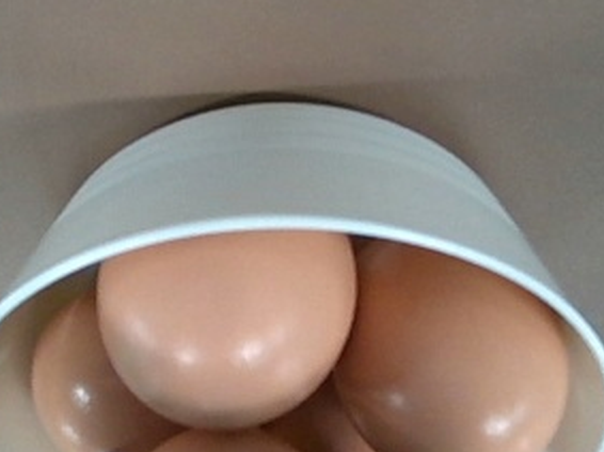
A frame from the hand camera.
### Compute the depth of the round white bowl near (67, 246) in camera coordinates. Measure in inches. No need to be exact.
5 inches.

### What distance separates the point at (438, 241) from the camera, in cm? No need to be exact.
11 centimetres.

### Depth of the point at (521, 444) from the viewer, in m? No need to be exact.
0.14 metres.

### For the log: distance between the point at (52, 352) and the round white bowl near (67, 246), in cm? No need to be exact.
4 centimetres.

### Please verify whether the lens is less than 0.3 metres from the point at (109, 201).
Yep.

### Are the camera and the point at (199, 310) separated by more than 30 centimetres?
Nope.

